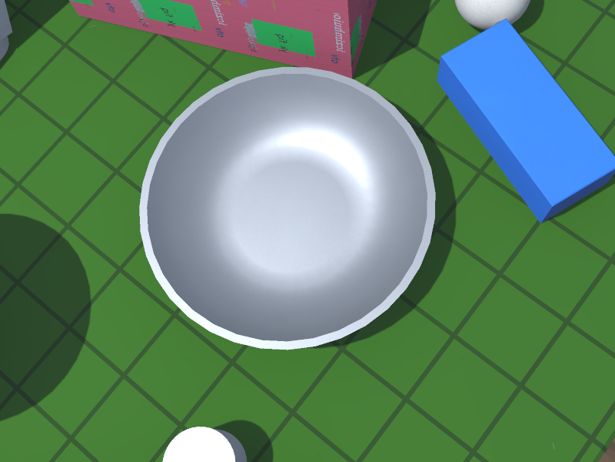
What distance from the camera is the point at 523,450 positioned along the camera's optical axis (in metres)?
0.28

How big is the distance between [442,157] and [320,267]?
0.225 feet

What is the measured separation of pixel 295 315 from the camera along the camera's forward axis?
0.29 meters

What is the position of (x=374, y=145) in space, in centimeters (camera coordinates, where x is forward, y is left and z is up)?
(30.4, -2.7, 3.4)

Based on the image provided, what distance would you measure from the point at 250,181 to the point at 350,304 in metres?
0.07

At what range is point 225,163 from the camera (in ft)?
1.03

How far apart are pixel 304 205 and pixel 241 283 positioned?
4.0cm

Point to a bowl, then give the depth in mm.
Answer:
[287,208], 307 mm

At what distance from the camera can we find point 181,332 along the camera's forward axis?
11.83 inches

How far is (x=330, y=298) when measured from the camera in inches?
11.48

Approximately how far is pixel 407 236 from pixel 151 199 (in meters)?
0.10

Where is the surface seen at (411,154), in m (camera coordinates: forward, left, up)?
(0.291, -0.040, 0.029)

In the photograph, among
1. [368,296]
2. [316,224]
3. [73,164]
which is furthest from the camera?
[73,164]

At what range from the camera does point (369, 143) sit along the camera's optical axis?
0.30 m

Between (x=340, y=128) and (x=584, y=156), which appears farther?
(x=340, y=128)

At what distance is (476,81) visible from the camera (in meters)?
0.30

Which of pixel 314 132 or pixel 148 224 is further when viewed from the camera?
pixel 314 132

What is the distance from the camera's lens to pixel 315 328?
279 mm
